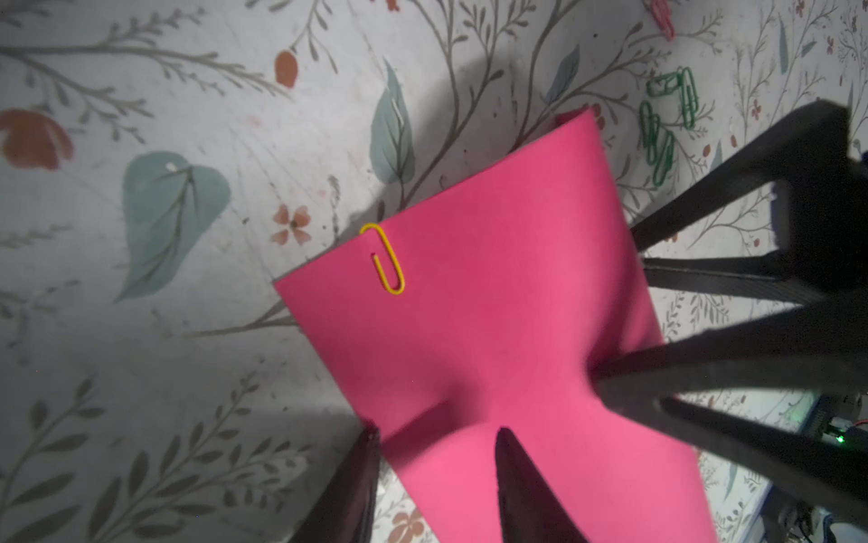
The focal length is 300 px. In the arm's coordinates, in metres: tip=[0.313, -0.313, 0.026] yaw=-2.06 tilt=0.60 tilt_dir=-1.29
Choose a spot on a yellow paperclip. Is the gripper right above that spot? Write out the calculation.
Yellow paperclip: at (396, 291)
Where the gripper would land: (425, 433)
Gap right in the image ≈ -0.011 m
Gap up in the image ≈ 0.045 m
Image right, in the arm's axes = (cos(yaw), sin(yaw)) = (cos(-2.06), sin(-2.06)) = (-0.470, -0.883)
Image up, in the arm's axes = (-sin(yaw), cos(yaw)) = (0.883, -0.470)
Move = gap right × image right + gap up × image up = -0.011 × (-0.470, -0.883) + 0.045 × (0.883, -0.470) = (0.045, -0.011) m
New position = tip + move = (0.313, -0.313) + (0.045, -0.011) = (0.358, -0.324) m
Distance to move = √(0.045² + (-0.011)²) = 0.046 m
Lined up (within 0.02 m)? 0.046 ≥ 0.02, so no
